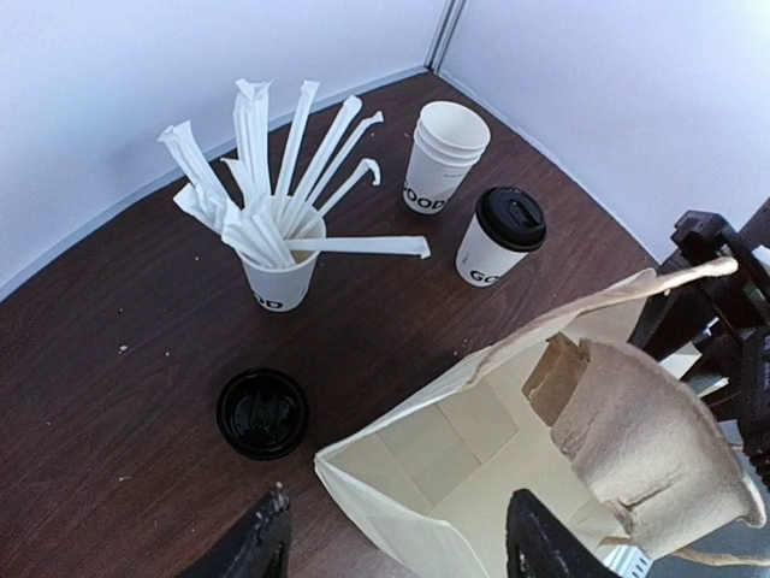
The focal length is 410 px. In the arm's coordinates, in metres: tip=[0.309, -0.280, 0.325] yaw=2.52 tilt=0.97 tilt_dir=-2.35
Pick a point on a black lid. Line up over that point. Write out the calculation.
Black lid: at (509, 216)
Where the gripper would land: (329, 512)
Offset right in the picture ≈ 0.164 m
Offset up in the picture ≈ 0.295 m
Picture right, in the arm's axes = (cos(yaw), sin(yaw)) = (cos(2.52), sin(2.52)) = (-0.813, 0.582)
Picture up, in the arm's axes = (-sin(yaw), cos(yaw)) = (-0.582, -0.813)
Move = offset right × picture right + offset up × picture up = 0.164 × (-0.813, 0.582) + 0.295 × (-0.582, -0.813) = (-0.305, -0.144) m
New position = tip + move = (0.309, -0.280) + (-0.305, -0.144) = (0.004, -0.424) m
Distance to move = √((-0.305)² + (-0.144)²) = 0.337 m
Lined up to begin with (within 0.02 m)? 0.337 ≥ 0.02, so no
